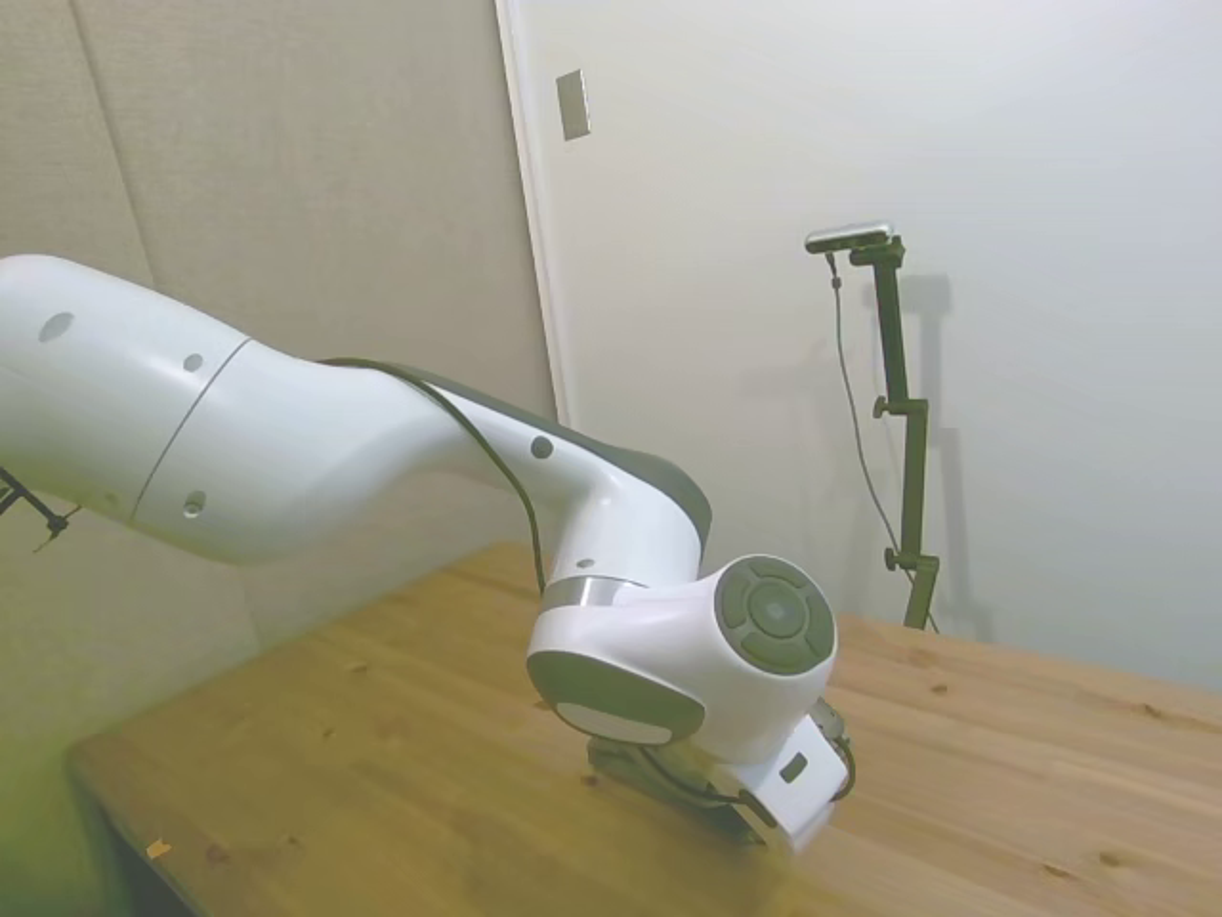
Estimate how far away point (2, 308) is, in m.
0.309
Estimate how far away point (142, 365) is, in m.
0.323
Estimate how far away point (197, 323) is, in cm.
35.1
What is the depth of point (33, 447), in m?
0.317
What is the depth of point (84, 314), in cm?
32.1
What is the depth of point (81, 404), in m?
0.314
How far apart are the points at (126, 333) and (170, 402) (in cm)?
3.6
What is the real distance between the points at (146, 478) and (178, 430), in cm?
2.6
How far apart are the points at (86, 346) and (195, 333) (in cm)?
4.3
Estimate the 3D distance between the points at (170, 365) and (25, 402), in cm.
5.5
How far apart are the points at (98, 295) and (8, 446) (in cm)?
7.4
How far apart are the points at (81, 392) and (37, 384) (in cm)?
1.6
